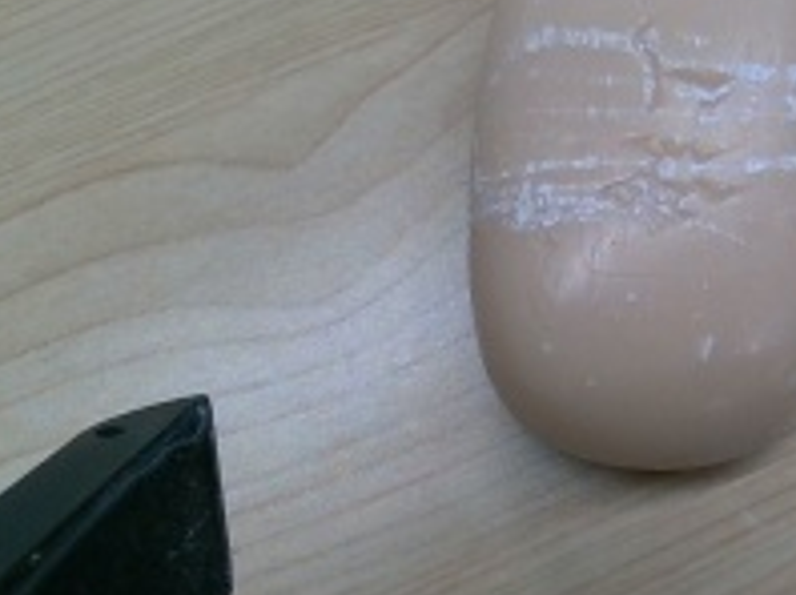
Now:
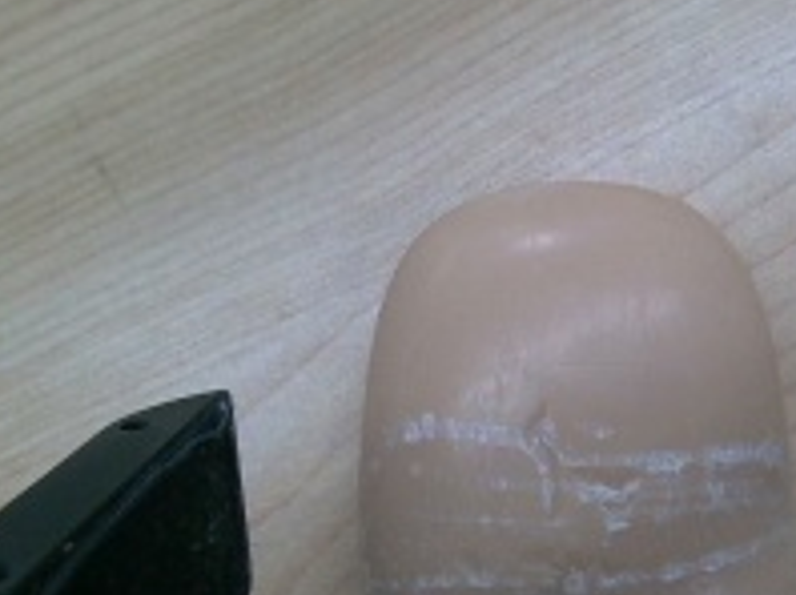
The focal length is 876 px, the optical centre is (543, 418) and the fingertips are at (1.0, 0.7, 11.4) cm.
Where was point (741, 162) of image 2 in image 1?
out of view
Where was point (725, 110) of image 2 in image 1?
out of view
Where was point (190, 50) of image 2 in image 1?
out of view
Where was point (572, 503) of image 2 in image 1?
[670, 98]
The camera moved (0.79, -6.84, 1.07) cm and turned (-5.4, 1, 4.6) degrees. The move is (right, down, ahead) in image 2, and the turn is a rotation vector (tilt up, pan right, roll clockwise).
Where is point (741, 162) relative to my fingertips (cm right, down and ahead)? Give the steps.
Match in image 1: out of view, so can't triangulate
Estimated depth ~ 13.4 cm
Right of the camera = (x - centre x) * depth / focal length = (741 - 543) * 13.4 / 876 = 3.0 cm
Down from the camera = (y - centre y) * depth / focal length = (162 - 418) * 13.4 / 876 = -3.9 cm
Offset = (right, down, depth) - fingertips = (3.0, -3.9, 13.4) - (1.0, 0.7, 11.4) = (2.0, -4.6, 2.0) cm
Between the fingers? no
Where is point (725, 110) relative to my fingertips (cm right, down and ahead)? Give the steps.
Match in image 1: out of view, so can't triangulate
Estimated depth ~ 13.4 cm
Right of the camera = (x - centre x) * depth / focal length = (725 - 543) * 13.4 / 876 = 2.8 cm
Down from the camera = (y - centre y) * depth / focal length = (110 - 418) * 13.4 / 876 = -4.7 cm
Offset = (right, down, depth) - fingertips = (2.8, -4.7, 13.4) - (1.0, 0.7, 11.4) = (1.8, -5.4, 2.0) cm
Between the fingers? no
